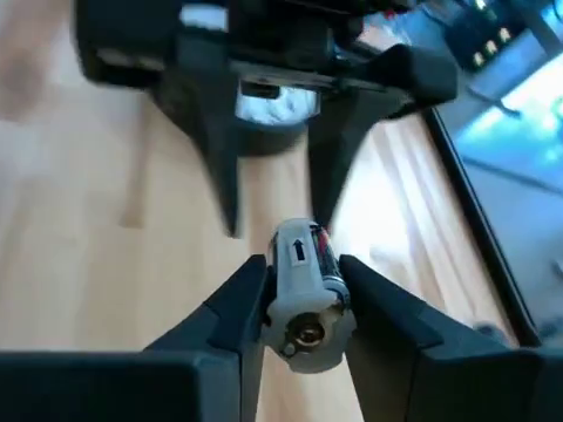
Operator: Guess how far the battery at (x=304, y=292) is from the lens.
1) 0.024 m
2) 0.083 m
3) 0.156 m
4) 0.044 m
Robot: 2
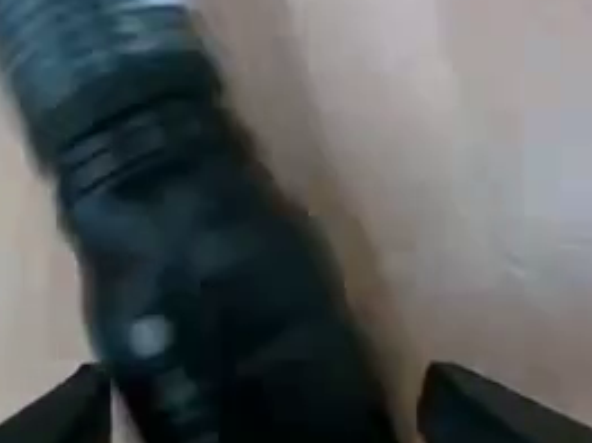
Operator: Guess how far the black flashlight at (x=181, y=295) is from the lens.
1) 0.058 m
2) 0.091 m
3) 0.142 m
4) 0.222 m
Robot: 2
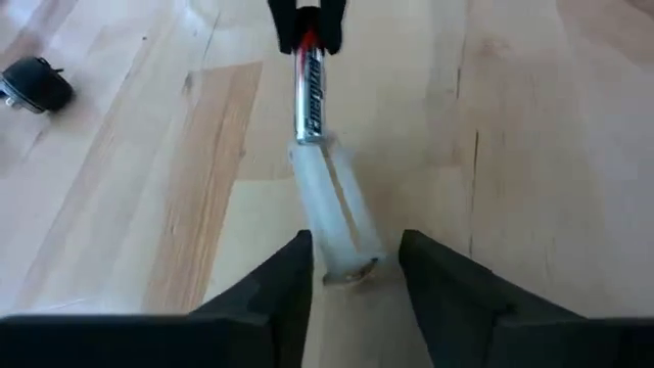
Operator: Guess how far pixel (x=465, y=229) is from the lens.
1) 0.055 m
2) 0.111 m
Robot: 2
